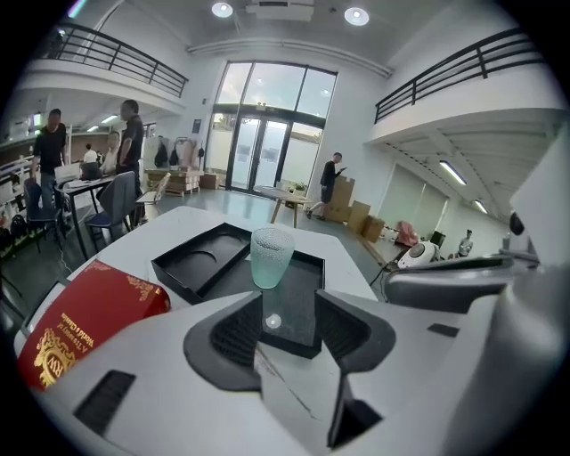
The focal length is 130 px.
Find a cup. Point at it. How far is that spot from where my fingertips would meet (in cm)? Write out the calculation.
Where the fingertips would meet: at (295, 289), depth ≈ 11.0 cm
Cup: at (272, 244), depth ≈ 22.4 cm
Forward = object depth - fingertip depth = 22.4 - 11.0 = 11.4 cm
Right of the fingertips ≈ -3.2 cm
Down from the fingertips ≈ -2.5 cm
Total distance = √(forward² + right² + down²) = √(11.4² + (-3.2)² + (-2.5)²) = 12.1 cm
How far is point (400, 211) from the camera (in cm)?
377.0
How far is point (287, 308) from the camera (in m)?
0.213
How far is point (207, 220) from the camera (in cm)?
43.4
